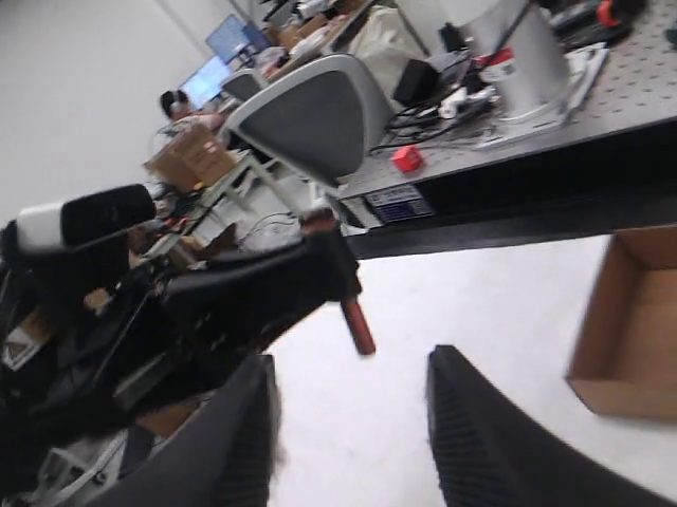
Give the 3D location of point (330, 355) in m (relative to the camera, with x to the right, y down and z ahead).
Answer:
(-0.016, 0.168, 0.697)

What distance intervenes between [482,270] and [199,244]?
2.481 metres

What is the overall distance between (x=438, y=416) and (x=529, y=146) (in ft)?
1.955

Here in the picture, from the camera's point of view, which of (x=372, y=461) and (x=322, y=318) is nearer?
(x=372, y=461)

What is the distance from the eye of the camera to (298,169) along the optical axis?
152.8 cm

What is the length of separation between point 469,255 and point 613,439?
1.009 feet

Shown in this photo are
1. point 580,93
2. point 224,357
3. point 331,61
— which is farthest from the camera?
point 331,61

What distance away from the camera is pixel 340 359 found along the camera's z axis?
26.70 inches

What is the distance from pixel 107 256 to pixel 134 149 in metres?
3.810

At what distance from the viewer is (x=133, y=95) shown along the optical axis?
384.4cm

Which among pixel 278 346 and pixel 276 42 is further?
pixel 276 42

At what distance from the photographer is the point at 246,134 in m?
1.447

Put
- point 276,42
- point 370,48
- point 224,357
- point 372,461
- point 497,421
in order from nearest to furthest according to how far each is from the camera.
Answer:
point 497,421
point 224,357
point 372,461
point 370,48
point 276,42

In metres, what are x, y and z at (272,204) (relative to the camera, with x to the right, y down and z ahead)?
(-0.446, -0.170, 3.284)

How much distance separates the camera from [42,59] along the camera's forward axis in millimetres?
3506

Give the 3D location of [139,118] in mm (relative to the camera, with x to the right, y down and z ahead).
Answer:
(-1500, -829, 3838)

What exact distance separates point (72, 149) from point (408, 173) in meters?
3.349

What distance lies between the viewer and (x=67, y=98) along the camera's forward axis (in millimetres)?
3560

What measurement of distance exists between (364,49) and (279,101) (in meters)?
2.046

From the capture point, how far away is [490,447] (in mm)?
78

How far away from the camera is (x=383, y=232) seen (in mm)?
878

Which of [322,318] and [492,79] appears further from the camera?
[322,318]

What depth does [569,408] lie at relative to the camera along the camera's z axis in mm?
420
